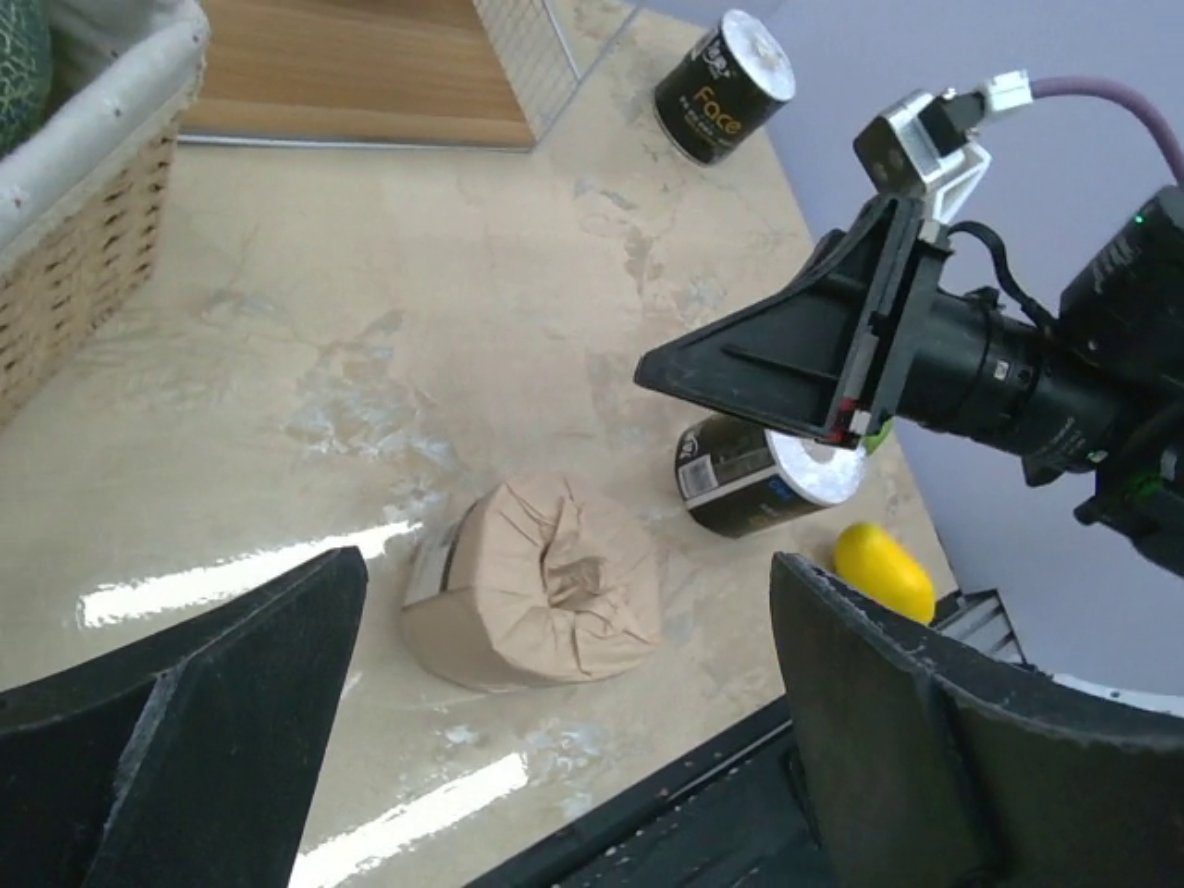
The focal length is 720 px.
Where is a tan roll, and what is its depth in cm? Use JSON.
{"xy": [548, 583], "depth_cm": 34.4}
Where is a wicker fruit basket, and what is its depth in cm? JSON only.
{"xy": [84, 185], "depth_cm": 23.6}
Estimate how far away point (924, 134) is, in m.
0.30
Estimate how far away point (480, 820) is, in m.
0.40
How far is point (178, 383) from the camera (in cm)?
38.2
